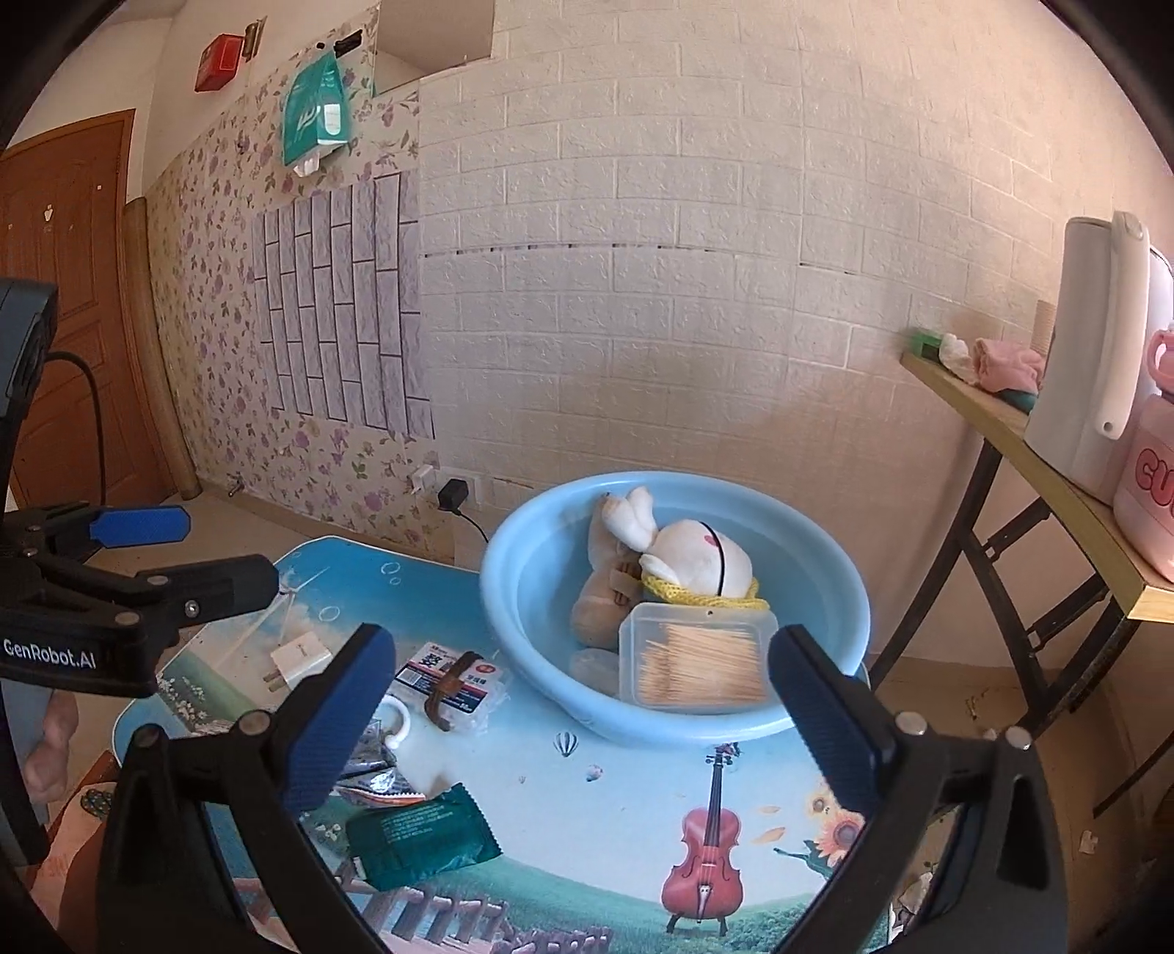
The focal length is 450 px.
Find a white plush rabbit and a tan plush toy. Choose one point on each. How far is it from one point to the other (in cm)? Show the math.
White plush rabbit: at (687, 555), depth ≈ 28.8 cm
Tan plush toy: at (609, 594), depth ≈ 32.1 cm
Offset across the image ≈ 5.9 cm
Depth offset = 32.1 - 28.8 = 3.3 cm
Total distance = sqrt(offset across the image^2 + depth offset^2) = sqrt(5.9^2 + 3.3^2) = 6.8 cm
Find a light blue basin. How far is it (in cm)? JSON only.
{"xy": [536, 568], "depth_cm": 33.0}
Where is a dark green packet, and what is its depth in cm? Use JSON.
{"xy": [397, 846], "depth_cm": 17.8}
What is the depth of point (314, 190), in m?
0.735
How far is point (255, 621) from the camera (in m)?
0.332
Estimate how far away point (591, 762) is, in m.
0.250
